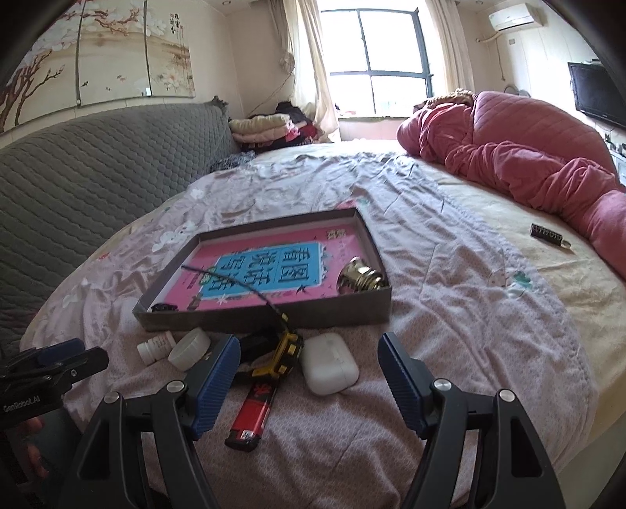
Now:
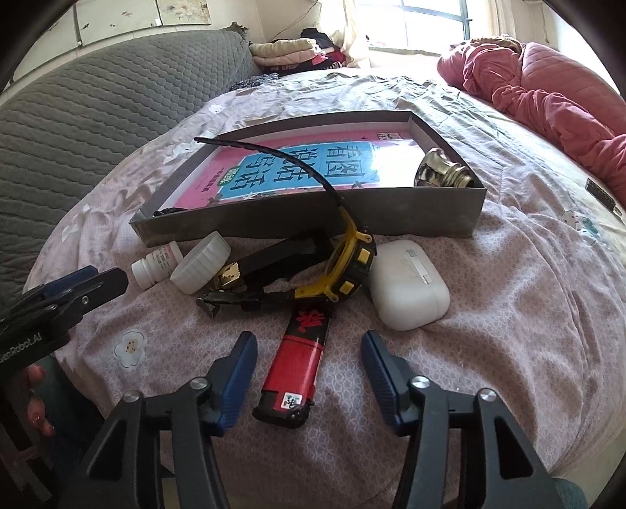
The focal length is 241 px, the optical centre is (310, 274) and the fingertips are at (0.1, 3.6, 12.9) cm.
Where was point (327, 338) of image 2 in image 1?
[273, 400]
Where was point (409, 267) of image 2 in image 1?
[328, 353]
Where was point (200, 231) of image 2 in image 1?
[187, 324]
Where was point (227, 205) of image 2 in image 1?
[204, 310]
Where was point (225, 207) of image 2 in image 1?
[203, 311]
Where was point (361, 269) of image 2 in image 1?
[291, 358]
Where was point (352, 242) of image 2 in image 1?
[285, 340]
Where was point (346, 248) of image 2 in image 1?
[282, 344]
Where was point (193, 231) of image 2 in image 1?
[182, 324]
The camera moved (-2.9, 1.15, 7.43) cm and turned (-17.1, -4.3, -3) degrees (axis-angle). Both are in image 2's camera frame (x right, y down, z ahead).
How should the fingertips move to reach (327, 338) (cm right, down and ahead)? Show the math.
Match in image 1: (273, 400)
Lens distortion: too large to triangulate
Depth by eye ~ 12.5 cm
Right of the camera = (x - centre x) * depth / focal length = (327 - 310) * 12.5 / 241 = 0.9 cm
Down from the camera = (y - centre y) * depth / focal length = (338 - 274) * 12.5 / 241 = 3.3 cm
From the fingertips = (right, down, depth) - fingertips = (0.9, 3.3, 12.5) - (0.1, 3.6, 12.9) = (0.8, -0.3, -0.4) cm
Between the fingers? yes
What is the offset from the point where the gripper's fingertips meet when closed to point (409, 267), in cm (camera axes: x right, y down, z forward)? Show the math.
Match in image 1: (328, 353)
Lens distortion: too large to triangulate
Depth by eye ~ 13.0 cm
Right of the camera ~ 5.7 cm
Down from the camera ~ -0.4 cm
From the fingertips = (right, down, depth) - fingertips = (5.7, -0.4, 13.0) - (0.1, 3.6, 12.9) = (5.6, -4.0, 0.1) cm
Between the fingers? no
